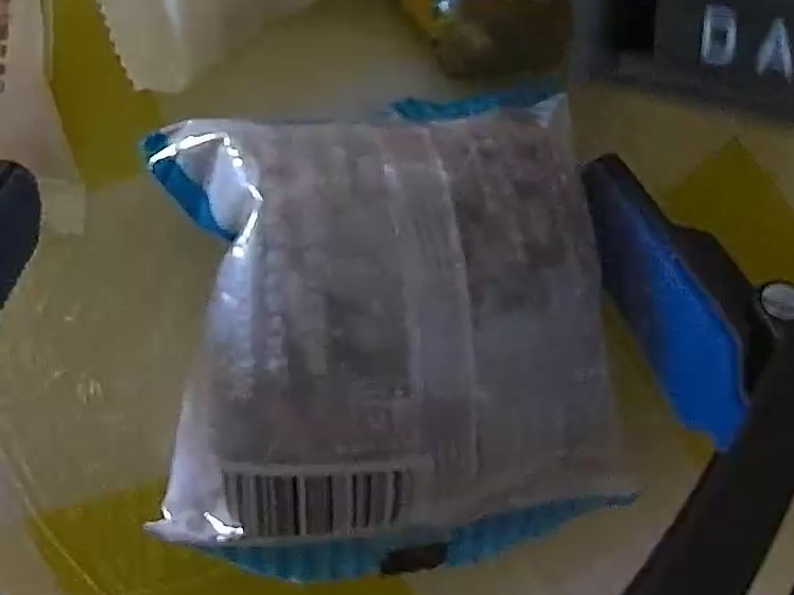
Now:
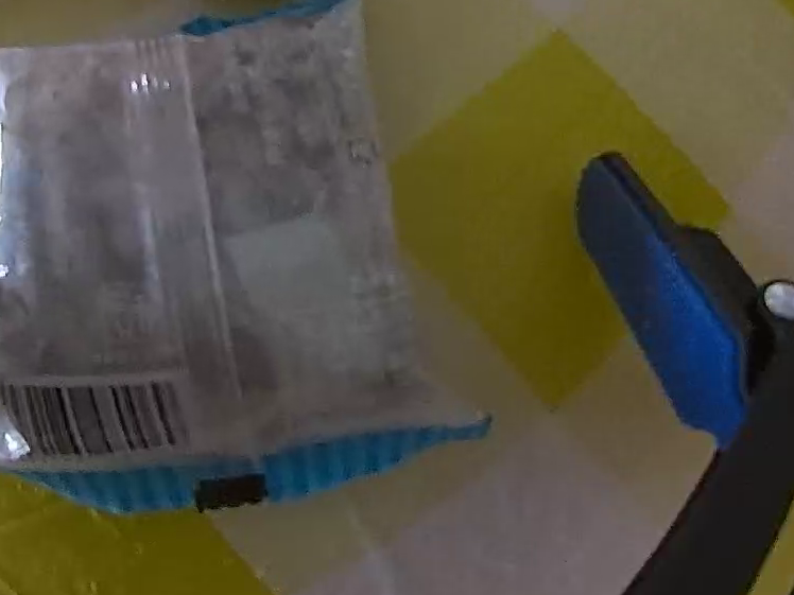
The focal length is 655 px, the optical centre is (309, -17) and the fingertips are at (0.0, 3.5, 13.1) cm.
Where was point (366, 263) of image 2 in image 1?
[586, 357]
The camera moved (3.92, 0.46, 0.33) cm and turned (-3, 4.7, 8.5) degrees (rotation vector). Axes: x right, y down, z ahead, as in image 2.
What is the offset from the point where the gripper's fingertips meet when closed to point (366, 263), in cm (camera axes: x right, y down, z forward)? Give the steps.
Match in image 1: (586, 357)
Lens distortion: too large to triangulate
Depth by eye ≈ 8.2 cm
Right of the camera ≈ 0.8 cm
Down from the camera ≈ 3.8 cm
From the fingertips = (right, down, depth) - fingertips = (0.8, 3.8, 8.2) - (0.0, 3.5, 13.1) = (0.8, 0.3, -4.9) cm
Between the fingers? maybe
